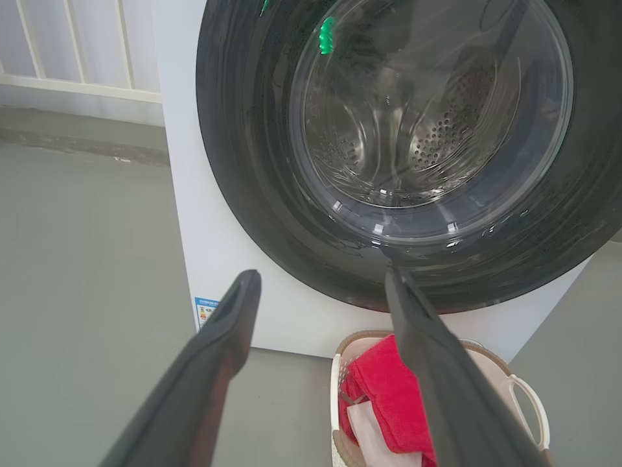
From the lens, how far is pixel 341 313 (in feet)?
1.797

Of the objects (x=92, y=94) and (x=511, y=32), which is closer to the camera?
(x=511, y=32)

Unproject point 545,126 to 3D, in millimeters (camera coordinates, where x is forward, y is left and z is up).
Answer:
(341, -263, 120)

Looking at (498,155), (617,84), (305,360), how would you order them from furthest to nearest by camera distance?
(305,360) → (498,155) → (617,84)

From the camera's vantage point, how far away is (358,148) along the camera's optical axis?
16.89 inches

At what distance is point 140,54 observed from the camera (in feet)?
3.670

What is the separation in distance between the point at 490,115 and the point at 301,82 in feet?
0.749

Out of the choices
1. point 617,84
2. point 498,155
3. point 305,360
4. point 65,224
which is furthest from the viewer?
point 65,224

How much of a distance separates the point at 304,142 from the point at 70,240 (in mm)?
792

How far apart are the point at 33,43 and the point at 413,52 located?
1.436m

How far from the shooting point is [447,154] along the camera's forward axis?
1.356 ft

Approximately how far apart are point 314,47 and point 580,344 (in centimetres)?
88.5

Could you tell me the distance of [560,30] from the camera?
28.0 cm

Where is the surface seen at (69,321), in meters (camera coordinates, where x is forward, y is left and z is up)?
(0.667, 0.503, -0.183)

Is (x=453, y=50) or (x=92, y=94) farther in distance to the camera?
(x=92, y=94)

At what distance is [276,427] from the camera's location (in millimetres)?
533

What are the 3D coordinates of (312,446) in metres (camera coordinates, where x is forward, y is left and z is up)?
(0.513, -0.002, -0.341)

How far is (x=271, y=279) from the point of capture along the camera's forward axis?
52.2cm

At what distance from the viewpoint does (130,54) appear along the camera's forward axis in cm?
112.0

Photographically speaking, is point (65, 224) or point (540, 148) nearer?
point (540, 148)

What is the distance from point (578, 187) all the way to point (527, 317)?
257 mm

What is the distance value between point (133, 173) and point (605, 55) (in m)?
1.296

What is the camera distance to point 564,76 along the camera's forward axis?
0.994ft
